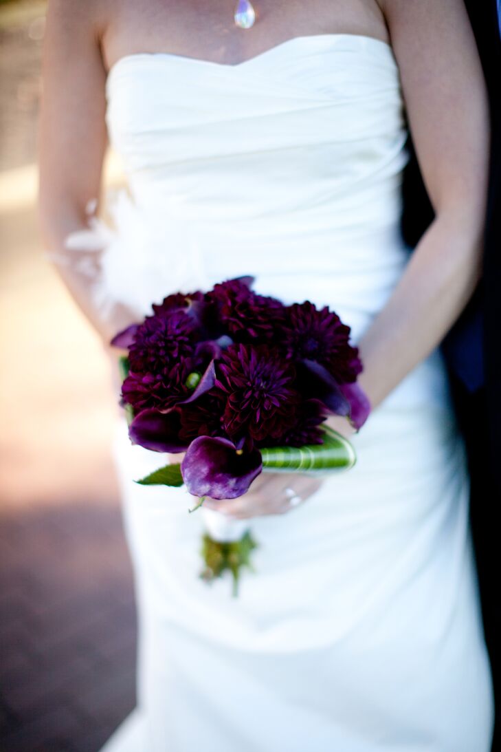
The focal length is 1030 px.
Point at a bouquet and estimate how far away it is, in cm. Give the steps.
Pixel: (239, 398)
Opposite edges: (207, 579), (252, 279)
Apparent size = √((252 - 207)² + (579 - 279)²) = 303 px
Real size ≈ 27.5 cm
Depth = focal length · real size / apparent size = 1030 · 27.5 / 303 = 93.5 cm
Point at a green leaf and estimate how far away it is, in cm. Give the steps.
Pixel: (313, 455)
Opposite edges: (263, 460), (354, 450)
Apparent size = √((354 - 263)² + (460 - 450)²) = 92 px
Real size ≈ 8.4 cm
Depth = focal length · real size / apparent size = 1030 · 8.4 / 92 = 94.0 cm
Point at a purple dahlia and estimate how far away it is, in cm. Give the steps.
Pixel: (257, 391)
Opposite edges: (244, 345), (267, 437)
Apparent size = √((267 - 244)² + (437 - 345)²) = 95 px
Real size ≈ 8.3 cm
Depth = focal length · real size / apparent size = 1030 · 8.3 / 95 = 90.0 cm
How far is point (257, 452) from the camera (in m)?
0.903
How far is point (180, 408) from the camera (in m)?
0.904
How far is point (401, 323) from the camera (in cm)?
108.1
